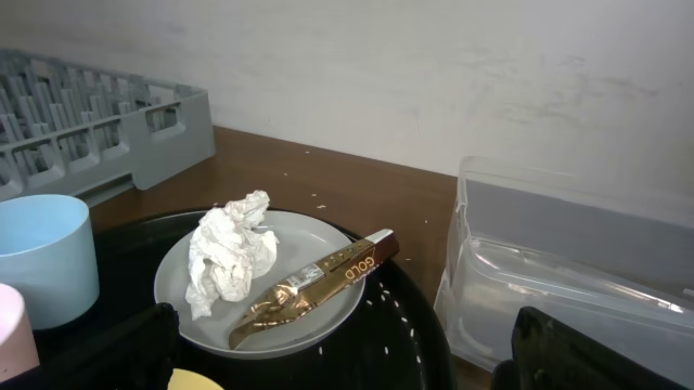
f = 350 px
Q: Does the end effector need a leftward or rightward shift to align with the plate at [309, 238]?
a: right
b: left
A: b
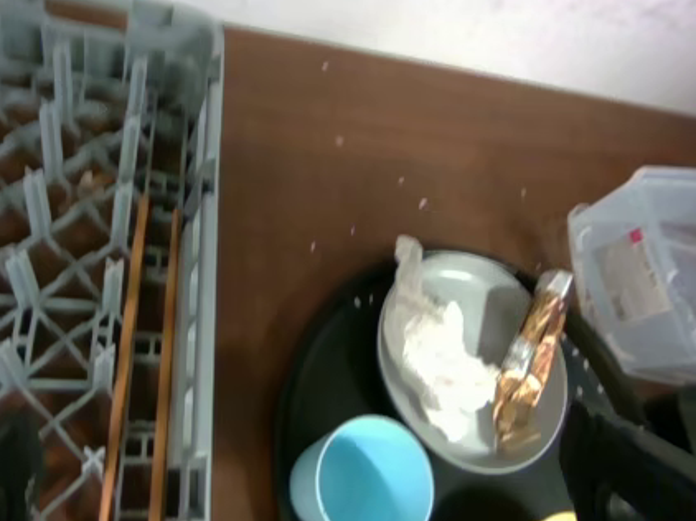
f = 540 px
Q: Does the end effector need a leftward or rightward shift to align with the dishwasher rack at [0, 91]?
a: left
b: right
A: a
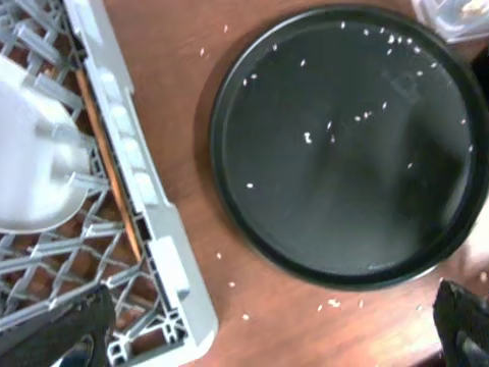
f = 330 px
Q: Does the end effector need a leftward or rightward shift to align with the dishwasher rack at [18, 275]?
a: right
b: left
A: b
